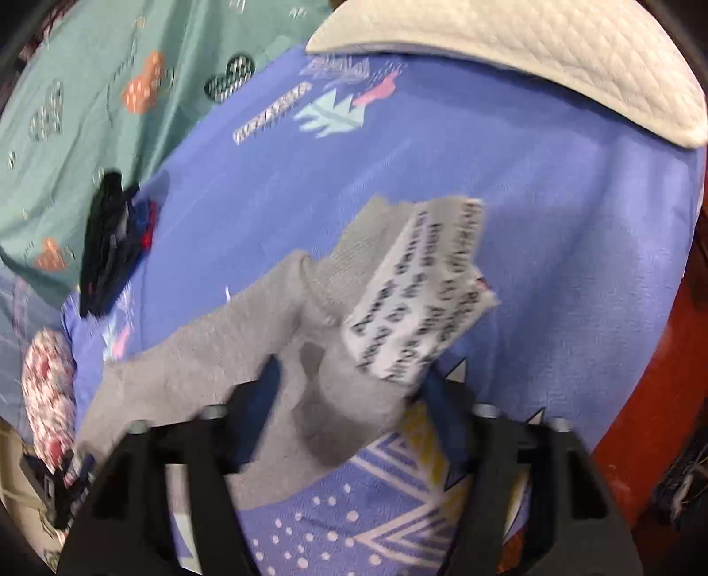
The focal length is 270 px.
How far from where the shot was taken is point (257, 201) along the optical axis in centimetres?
30.4

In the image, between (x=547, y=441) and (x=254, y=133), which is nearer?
(x=547, y=441)

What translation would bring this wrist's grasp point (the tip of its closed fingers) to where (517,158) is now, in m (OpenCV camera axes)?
(0.118, -0.129, 0.021)

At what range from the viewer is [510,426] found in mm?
66

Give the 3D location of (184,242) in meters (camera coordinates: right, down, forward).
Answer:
(-0.258, -0.072, 0.363)

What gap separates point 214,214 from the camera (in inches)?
13.79

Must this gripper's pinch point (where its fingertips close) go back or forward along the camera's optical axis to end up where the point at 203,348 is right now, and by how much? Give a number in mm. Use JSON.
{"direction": "forward", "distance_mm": 86}

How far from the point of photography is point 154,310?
337mm

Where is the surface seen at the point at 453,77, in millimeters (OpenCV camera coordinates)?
(123, -253, 236)

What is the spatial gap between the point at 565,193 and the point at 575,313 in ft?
0.25

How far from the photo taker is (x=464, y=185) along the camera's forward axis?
168mm

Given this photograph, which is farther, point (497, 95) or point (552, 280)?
point (497, 95)

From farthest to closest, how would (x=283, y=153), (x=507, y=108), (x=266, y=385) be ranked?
(x=283, y=153)
(x=507, y=108)
(x=266, y=385)

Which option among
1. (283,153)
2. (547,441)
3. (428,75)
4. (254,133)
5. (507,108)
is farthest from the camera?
(254,133)

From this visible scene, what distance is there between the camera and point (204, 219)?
1.188 ft

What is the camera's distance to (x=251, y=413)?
0.256ft

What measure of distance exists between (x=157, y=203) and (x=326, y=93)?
421 mm

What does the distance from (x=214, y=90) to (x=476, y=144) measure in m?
0.66

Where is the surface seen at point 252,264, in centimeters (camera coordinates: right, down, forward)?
(-9.5, -2.4, 25.2)

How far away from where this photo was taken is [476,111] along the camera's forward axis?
0.656ft

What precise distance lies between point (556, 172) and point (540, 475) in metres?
0.17

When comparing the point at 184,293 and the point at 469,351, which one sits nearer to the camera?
the point at 469,351

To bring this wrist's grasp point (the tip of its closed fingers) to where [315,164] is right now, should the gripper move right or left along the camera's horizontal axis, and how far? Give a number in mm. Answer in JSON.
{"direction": "left", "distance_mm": 41}

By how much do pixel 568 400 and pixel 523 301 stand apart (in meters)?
0.05

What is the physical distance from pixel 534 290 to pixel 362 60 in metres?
0.49

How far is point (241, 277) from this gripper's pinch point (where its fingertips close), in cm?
17.0

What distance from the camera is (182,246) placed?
0.36m
